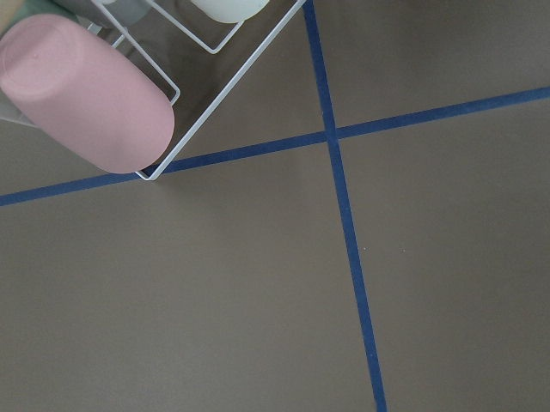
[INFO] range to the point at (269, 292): 37cm
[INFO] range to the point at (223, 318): 37cm
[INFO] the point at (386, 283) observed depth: 36cm
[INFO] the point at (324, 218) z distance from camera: 36cm
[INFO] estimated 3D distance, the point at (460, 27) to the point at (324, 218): 20cm
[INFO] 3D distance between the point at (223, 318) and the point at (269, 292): 5cm
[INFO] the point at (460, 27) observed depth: 34cm
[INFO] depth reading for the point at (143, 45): 36cm
